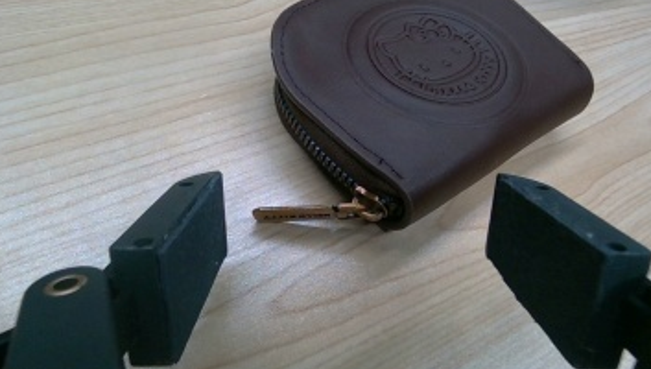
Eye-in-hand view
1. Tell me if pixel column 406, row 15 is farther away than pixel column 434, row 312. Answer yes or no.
yes
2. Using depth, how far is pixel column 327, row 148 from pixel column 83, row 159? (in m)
0.077m
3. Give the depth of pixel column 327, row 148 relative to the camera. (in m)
0.121m
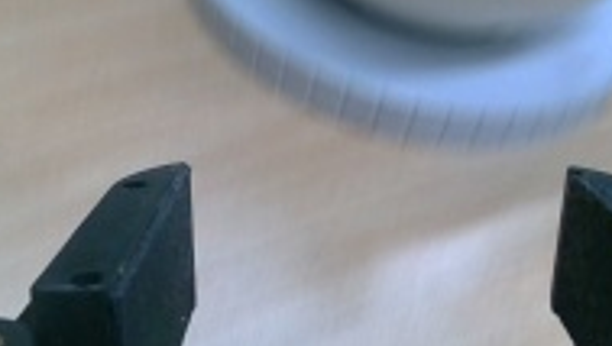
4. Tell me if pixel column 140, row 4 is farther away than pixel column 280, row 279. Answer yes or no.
yes
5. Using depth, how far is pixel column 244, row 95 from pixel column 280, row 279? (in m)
0.065m
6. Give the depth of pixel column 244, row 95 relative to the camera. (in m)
0.212m
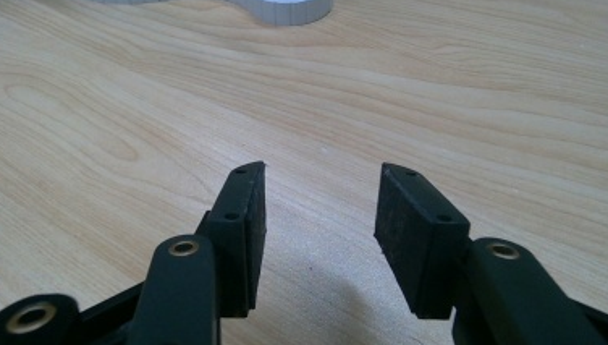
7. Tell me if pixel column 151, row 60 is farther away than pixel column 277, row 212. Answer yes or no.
yes
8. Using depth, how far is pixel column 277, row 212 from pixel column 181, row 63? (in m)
0.117m
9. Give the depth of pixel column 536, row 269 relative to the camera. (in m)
0.065m
